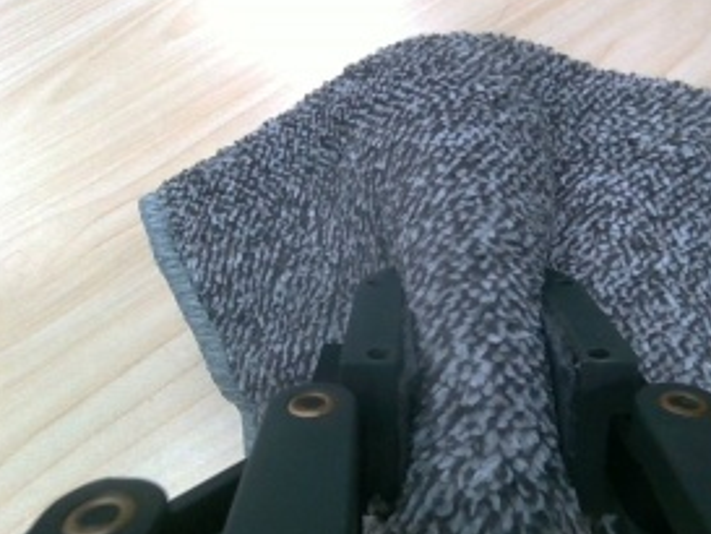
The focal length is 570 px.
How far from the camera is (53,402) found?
17.7 cm

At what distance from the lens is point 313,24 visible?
0.728 ft

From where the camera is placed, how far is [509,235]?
0.271 feet

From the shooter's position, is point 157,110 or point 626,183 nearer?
point 626,183

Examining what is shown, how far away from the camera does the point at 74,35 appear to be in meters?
0.244

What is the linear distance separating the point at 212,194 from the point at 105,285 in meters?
0.103

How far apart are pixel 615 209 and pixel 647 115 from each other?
2.8 cm

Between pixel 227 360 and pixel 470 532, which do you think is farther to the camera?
pixel 227 360

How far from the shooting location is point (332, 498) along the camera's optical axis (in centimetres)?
5.3

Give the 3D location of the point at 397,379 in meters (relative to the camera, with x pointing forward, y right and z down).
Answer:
(0.067, 0.005, 0.013)

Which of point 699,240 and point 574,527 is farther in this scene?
point 699,240

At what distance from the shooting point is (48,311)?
191 millimetres

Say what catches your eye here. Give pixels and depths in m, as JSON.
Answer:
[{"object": "cloth", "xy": [446, 162], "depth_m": 0.088}]

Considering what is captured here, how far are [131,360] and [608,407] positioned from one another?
0.490 feet

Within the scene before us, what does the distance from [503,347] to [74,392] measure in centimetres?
14.9

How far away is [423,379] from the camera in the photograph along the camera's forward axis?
0.074 m

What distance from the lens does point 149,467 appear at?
16.3 cm

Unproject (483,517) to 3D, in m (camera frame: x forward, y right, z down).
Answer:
(0.064, 0.015, 0.029)
